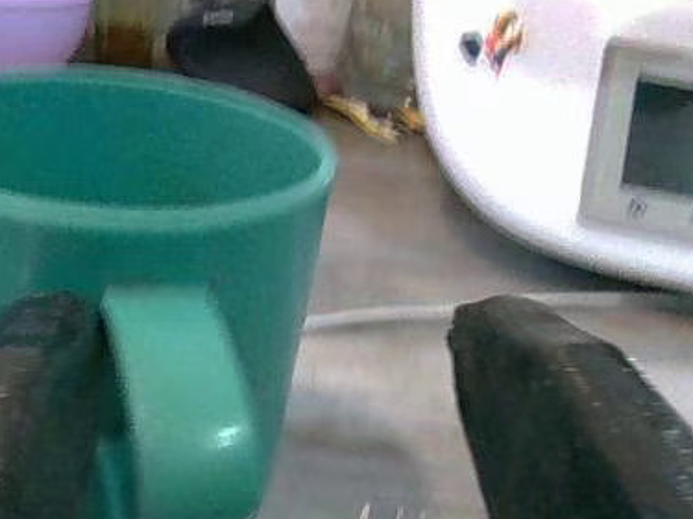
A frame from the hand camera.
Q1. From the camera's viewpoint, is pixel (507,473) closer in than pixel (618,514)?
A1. nope

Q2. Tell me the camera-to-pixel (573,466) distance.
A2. 70 mm

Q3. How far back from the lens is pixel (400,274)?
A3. 310 mm

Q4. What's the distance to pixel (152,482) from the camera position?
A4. 74 mm

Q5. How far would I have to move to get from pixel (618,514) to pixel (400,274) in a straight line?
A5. 247 mm

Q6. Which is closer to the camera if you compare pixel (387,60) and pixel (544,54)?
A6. pixel (544,54)

